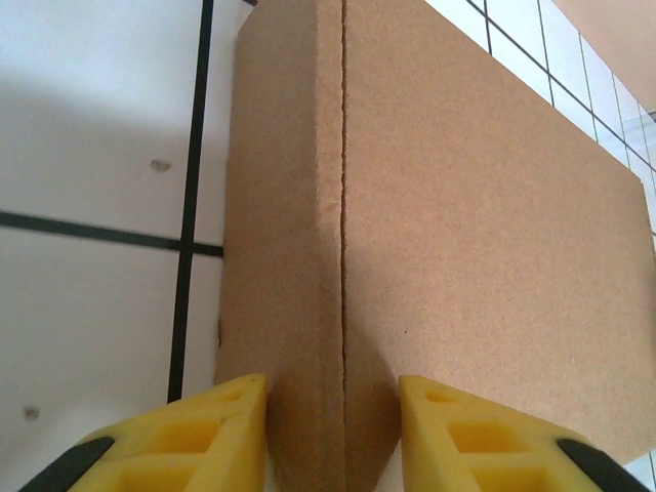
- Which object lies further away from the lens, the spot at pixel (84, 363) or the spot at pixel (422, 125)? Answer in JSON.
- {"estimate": "spot at pixel (422, 125)"}
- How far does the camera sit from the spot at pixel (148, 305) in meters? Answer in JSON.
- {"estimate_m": 0.112}
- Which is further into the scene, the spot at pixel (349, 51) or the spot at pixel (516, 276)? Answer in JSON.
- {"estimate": "spot at pixel (516, 276)"}
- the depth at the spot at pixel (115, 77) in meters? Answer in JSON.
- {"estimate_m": 0.117}
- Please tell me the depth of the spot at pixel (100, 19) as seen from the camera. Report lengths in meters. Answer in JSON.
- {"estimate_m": 0.118}
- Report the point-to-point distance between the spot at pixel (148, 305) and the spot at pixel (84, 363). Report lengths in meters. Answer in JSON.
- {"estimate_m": 0.020}
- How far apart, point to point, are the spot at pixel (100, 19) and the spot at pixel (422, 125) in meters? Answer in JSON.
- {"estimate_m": 0.100}
